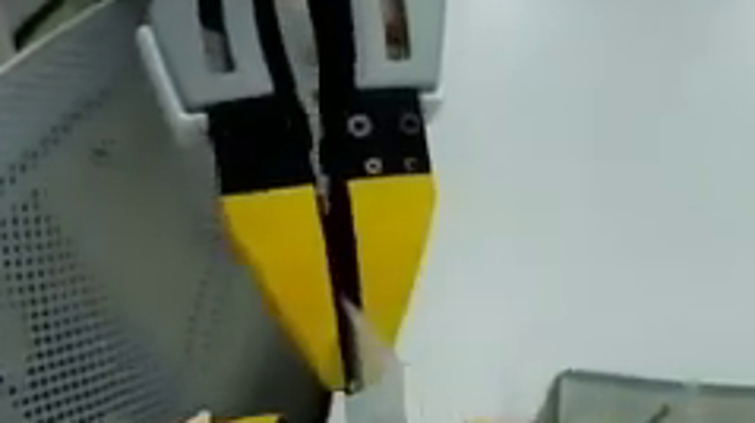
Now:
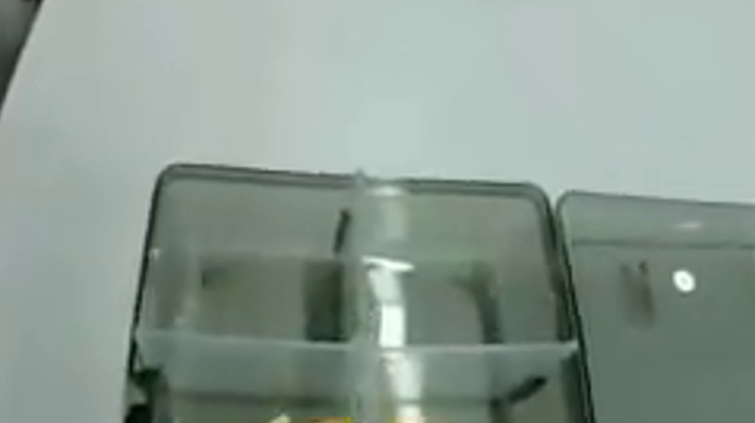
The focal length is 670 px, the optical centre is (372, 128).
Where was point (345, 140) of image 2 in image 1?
[636, 349]
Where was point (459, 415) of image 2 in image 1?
out of view
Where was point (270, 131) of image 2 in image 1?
[580, 339]
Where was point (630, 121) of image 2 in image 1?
out of view
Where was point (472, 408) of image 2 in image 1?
out of view
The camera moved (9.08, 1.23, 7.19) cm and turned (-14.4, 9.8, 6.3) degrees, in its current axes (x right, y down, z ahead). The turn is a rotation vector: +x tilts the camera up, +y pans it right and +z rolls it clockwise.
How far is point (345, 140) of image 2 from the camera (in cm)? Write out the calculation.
Same point in image 1: (636, 349)
Lens distortion: too large to triangulate
Depth by eye: about 25.5 cm
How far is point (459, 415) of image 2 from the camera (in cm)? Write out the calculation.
Same point in image 1: out of view, so can't triangulate
Depth by eye: about 19.4 cm
